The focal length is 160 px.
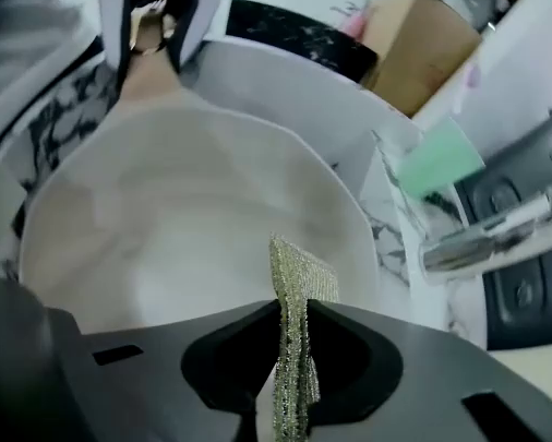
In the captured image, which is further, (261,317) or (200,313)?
(200,313)

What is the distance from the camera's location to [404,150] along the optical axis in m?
0.203

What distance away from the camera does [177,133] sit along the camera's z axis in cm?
12.7

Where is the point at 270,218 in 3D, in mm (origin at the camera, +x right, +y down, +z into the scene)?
(-8, -3, 208)

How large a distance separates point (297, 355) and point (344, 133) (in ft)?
0.922

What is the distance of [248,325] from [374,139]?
261mm

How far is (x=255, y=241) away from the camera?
21.4cm

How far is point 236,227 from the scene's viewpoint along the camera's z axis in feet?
0.674

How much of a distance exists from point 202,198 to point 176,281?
99 millimetres

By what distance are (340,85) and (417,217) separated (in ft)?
0.621

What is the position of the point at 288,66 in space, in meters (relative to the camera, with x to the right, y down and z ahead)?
(0.008, -0.181, 0.150)

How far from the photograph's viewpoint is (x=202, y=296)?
0.578 ft

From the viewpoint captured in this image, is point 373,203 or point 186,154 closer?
point 186,154

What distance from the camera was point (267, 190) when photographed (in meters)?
0.186

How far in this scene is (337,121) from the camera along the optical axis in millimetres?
210

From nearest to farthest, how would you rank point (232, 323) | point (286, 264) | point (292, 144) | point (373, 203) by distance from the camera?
point (232, 323)
point (286, 264)
point (292, 144)
point (373, 203)

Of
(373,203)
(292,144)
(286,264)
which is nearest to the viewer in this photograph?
(286,264)

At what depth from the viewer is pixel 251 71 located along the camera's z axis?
0.161m

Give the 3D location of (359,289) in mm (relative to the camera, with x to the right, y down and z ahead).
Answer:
(88, 75, 156)

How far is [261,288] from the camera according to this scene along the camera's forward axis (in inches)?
7.71

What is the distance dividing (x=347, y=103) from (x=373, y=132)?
6.2cm

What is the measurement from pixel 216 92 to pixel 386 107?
23.7cm

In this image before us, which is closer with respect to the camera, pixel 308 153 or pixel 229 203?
pixel 308 153
